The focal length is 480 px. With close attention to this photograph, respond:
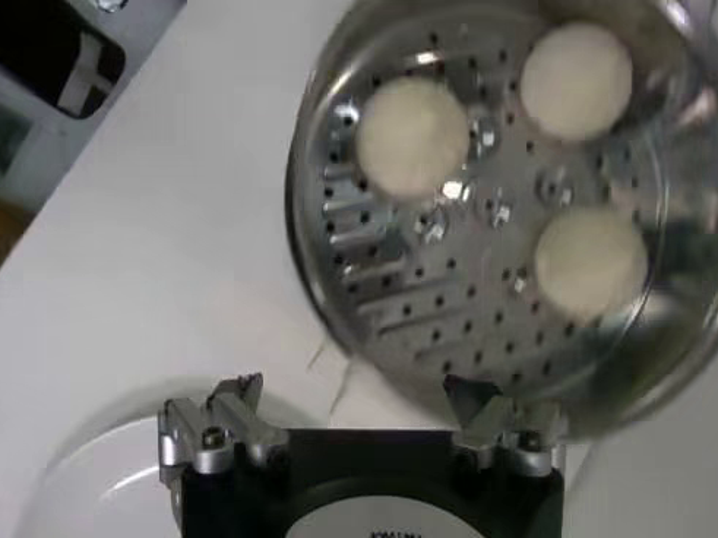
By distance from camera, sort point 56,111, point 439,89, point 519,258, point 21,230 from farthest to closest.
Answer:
1. point 21,230
2. point 56,111
3. point 519,258
4. point 439,89

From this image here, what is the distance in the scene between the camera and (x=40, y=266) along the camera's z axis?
42.4 cm

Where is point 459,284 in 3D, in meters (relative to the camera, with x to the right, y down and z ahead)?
(0.071, 0.011, 0.346)

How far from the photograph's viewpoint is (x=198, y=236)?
1.485 feet

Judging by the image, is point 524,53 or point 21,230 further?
point 21,230

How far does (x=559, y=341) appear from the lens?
1.181 feet

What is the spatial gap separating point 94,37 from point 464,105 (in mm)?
840

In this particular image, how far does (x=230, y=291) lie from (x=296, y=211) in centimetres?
18.2

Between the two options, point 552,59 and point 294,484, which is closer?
point 294,484

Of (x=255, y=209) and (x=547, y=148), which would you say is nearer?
(x=547, y=148)

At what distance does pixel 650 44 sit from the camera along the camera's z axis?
332 mm

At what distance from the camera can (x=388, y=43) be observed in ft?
1.10

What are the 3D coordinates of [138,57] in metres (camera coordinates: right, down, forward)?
(-0.436, -0.417, 0.918)

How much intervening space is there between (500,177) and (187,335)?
31.0cm

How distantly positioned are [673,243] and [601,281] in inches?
3.32

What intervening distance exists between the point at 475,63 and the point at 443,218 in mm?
117

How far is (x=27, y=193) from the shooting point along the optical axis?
917mm

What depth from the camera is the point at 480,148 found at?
0.35 m

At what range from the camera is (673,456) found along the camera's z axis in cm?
53.8

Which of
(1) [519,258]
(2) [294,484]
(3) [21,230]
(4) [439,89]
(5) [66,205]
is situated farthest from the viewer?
(3) [21,230]

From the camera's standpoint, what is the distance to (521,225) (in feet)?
1.17

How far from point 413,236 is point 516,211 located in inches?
3.19

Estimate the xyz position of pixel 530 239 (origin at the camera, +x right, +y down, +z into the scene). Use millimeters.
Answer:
(125, -22, 357)
